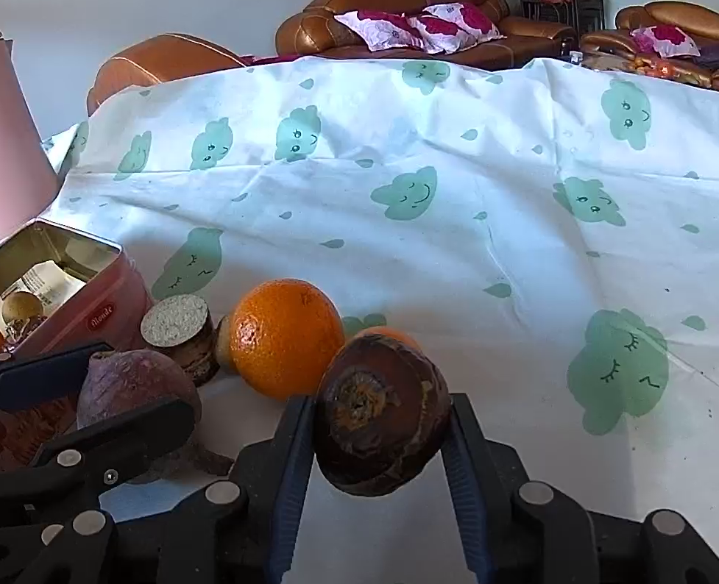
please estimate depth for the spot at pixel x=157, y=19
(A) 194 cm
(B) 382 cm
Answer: (A) 194 cm
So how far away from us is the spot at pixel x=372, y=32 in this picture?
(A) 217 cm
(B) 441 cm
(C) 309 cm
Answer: (A) 217 cm
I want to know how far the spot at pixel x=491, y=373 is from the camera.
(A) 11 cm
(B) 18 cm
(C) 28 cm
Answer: (B) 18 cm
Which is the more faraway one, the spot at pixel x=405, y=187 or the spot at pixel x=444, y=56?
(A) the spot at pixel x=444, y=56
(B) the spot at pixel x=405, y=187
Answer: (A) the spot at pixel x=444, y=56
